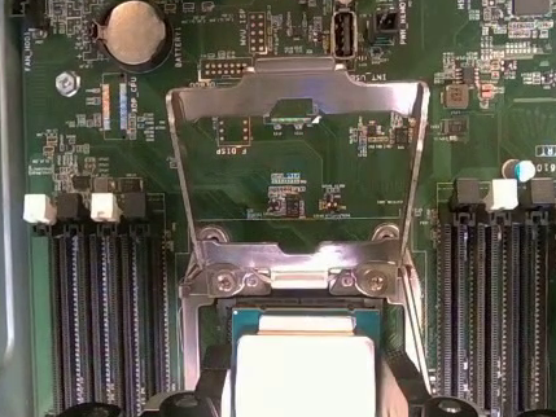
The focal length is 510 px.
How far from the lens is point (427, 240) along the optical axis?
16.1cm

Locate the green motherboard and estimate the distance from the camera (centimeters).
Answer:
(471,34), 15.8 centimeters

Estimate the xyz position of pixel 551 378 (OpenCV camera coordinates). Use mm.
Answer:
(83, 51, 156)

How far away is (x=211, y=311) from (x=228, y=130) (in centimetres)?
5.8

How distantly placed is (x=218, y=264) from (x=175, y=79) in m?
0.061

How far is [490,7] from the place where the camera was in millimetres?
158

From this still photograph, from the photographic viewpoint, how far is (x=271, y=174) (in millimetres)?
163

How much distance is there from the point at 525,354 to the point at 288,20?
0.127 meters

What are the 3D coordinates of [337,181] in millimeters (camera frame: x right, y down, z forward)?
(19, -8, 162)

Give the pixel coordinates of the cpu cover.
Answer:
(296, 96)

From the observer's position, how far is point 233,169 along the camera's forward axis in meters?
0.163

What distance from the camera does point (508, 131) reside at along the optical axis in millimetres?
159

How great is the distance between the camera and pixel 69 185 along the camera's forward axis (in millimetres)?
166

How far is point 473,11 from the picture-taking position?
0.158 m

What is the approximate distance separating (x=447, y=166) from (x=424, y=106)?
2.0 centimetres

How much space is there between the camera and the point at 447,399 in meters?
0.114
